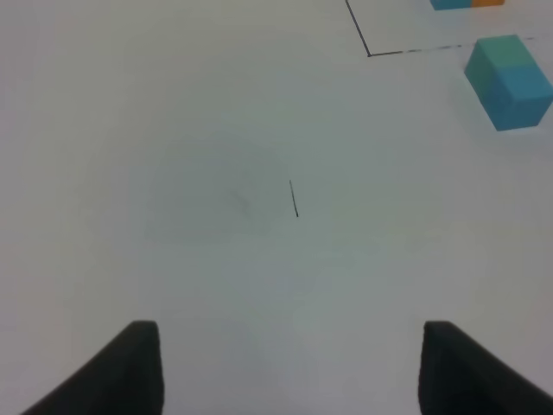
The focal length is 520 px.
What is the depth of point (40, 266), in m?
0.369
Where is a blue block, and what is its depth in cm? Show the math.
Location: (517, 101)
Edges: (513, 67), (521, 127)
Apparent span = sqrt((521 - 513)^2 + (127 - 67)^2) = 61 px
Actual span ≈ 5.0 cm
Depth = focal length * actual span / apparent span = 520 * 5.0 / 61 = 42.6 cm
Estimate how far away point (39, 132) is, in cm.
43.5
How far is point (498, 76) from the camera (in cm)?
43.3
